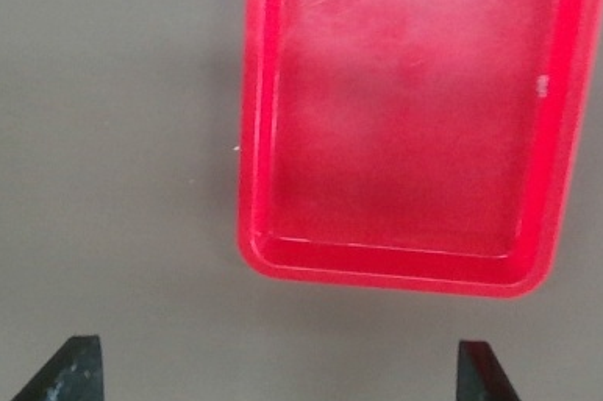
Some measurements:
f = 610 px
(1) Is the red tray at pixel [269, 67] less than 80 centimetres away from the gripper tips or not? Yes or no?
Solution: yes
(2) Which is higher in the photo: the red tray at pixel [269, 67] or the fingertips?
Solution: the red tray at pixel [269, 67]
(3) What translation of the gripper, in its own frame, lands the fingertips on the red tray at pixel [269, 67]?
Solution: left by 3.1 centimetres; up by 7.4 centimetres; forward by 33.6 centimetres
